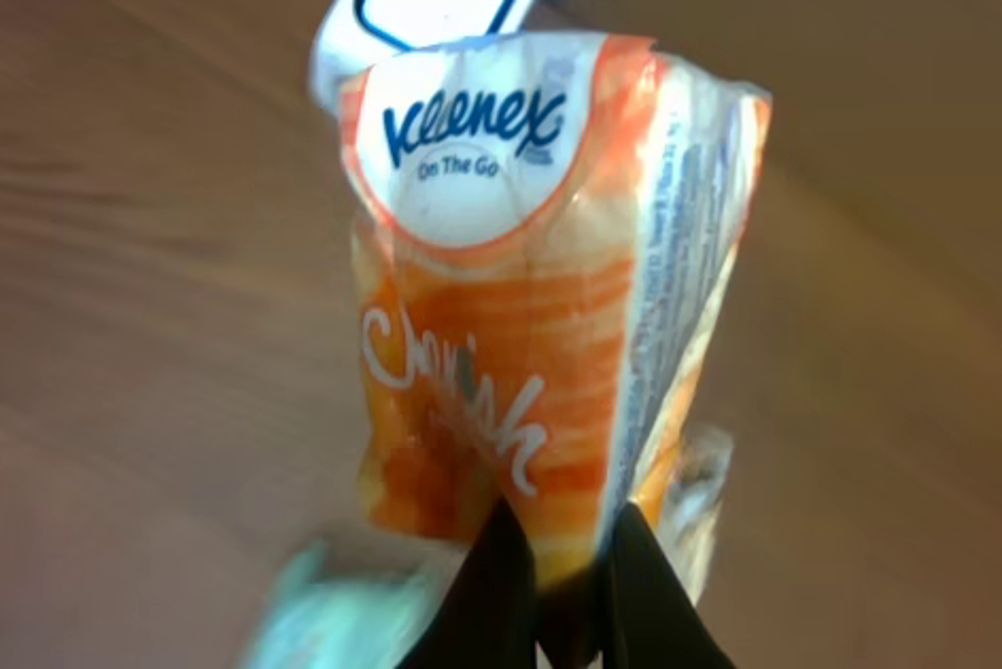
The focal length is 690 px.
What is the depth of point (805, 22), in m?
0.531
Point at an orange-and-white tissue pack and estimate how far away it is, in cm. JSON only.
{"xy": [555, 149], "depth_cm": 7.6}
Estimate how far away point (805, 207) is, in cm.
48.7
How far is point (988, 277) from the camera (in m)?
0.520
